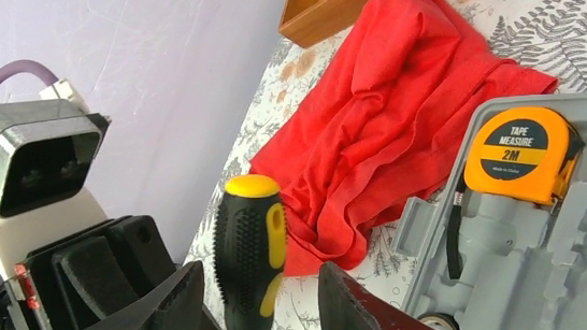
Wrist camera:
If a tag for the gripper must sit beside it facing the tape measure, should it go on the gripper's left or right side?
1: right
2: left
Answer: 1
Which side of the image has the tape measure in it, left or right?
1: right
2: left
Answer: 1
